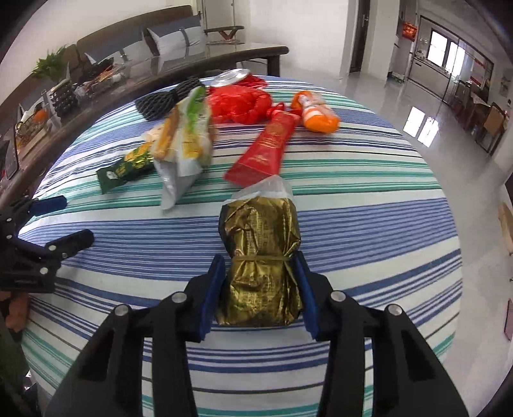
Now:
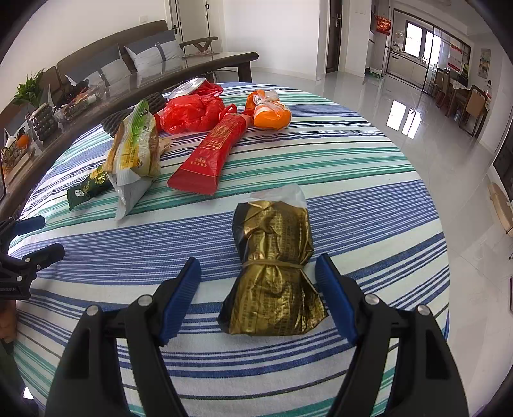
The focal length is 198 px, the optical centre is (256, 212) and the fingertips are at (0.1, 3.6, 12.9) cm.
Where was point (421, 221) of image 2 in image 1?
[444, 237]
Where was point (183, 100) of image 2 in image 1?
[231, 90]
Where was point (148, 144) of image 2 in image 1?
[206, 133]
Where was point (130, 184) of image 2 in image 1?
[192, 175]
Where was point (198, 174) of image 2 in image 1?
[257, 171]
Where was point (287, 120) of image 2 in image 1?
[336, 126]
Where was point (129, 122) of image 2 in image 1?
[184, 107]
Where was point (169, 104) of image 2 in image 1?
[214, 92]
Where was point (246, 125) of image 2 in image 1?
[295, 125]
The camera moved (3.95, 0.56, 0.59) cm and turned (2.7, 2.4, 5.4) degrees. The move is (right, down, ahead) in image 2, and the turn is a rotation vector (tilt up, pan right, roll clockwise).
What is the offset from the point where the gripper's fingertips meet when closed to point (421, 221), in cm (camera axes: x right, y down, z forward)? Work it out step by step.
Same point in image 1: (444, 237)
Lens distortion: too large to triangulate
Depth: about 13.7 cm
Right of the camera: about 15.5 cm
Down from the camera: about 0.8 cm
Offset = (right, down, depth) - fingertips = (15.5, 0.8, 13.7) - (0.1, 3.6, 12.9) = (15.4, -2.8, 0.8) cm
Between the fingers? no
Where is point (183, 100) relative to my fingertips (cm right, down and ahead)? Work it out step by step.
Same point in image 1: (231, 90)
Lens distortion: too large to triangulate
Depth: about 20.8 cm
Right of the camera: about -9.3 cm
Down from the camera: about -14.2 cm
Offset = (right, down, depth) - fingertips = (-9.3, -14.2, 20.8) - (0.1, 3.6, 12.9) = (-9.4, -17.8, 7.9) cm
Between the fingers? no
